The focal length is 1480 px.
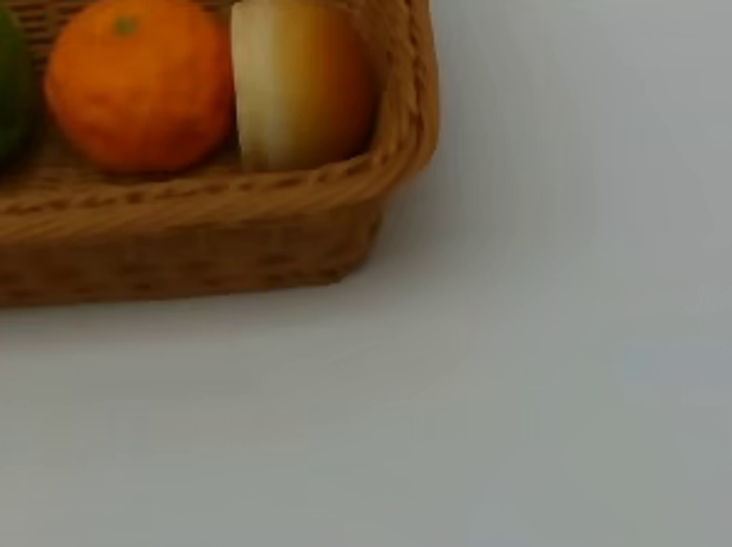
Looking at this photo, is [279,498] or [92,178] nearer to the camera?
[279,498]

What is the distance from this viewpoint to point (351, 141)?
1.627ft

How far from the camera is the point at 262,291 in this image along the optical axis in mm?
495

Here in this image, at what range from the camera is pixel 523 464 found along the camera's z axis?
0.43 m

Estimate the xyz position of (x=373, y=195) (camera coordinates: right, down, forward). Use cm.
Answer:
(0.2, -2.3, 43.7)

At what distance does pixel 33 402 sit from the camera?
465mm

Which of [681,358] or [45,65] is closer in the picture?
[681,358]

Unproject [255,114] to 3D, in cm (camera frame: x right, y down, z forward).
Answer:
(-3.6, -5.1, 48.1)

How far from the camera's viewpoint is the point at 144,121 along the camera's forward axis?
1.632ft

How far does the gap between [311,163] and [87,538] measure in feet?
0.48

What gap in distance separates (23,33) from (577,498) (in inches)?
10.27

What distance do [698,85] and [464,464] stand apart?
201 mm

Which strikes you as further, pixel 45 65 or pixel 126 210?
pixel 45 65

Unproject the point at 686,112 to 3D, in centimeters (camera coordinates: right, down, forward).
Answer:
(11.5, -5.8, 54.9)

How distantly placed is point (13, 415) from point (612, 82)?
0.26 meters

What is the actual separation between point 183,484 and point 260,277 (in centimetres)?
8.2

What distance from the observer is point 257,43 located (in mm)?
481

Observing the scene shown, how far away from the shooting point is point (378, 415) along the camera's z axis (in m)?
0.45

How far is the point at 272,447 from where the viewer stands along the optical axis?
1.458 ft

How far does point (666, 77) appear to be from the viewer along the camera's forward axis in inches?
22.25

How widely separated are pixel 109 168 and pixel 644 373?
195 mm
